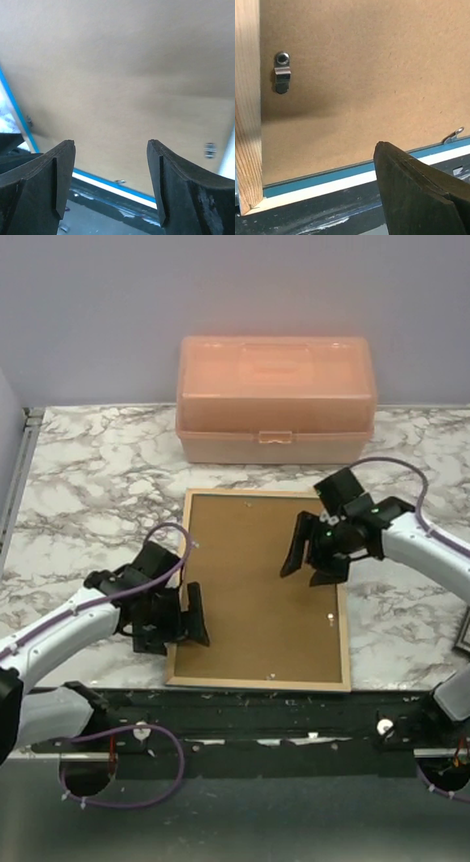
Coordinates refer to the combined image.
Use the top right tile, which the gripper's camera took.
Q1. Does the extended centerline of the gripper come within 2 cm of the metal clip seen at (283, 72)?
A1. No.

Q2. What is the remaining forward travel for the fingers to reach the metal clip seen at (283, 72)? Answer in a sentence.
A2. In the pointing direction, the distance still to close between the jaws and the metal clip seen at (283, 72) is 2 cm.

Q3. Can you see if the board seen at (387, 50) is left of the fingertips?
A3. No.

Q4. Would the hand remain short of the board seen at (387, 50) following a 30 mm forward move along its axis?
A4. Yes.

